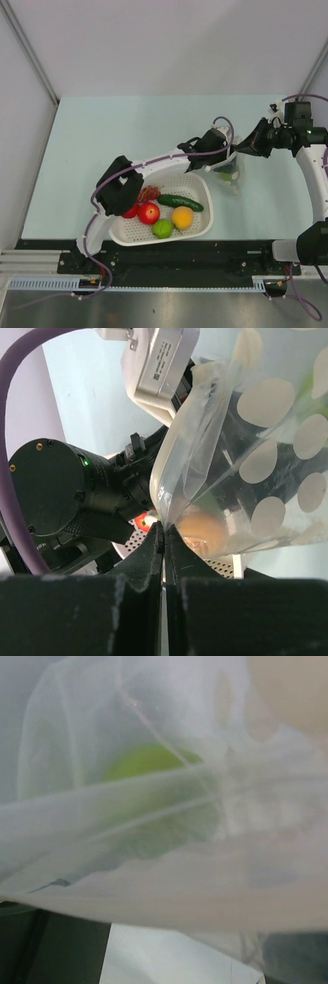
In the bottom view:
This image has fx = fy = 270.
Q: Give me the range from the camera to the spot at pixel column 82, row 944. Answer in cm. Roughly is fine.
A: approx. 10 cm
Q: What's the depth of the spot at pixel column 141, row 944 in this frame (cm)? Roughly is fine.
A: approx. 23 cm
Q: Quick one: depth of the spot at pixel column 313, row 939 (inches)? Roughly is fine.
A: approx. 3 in
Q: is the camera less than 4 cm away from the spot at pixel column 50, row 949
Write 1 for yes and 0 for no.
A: 0
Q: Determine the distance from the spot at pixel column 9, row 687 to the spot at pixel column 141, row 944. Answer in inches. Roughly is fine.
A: approx. 8 in
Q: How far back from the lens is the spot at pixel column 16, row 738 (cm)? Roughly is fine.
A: approx. 17 cm
